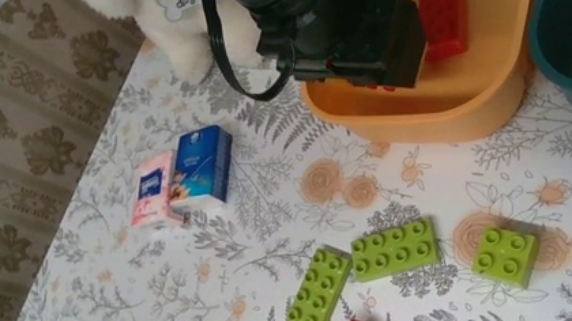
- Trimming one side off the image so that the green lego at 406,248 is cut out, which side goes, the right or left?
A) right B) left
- A
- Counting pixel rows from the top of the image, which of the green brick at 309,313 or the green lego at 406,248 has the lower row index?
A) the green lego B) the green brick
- A
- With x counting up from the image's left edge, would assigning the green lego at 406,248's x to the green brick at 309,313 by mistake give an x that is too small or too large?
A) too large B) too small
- A
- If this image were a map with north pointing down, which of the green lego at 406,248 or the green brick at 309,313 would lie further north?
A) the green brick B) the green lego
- A
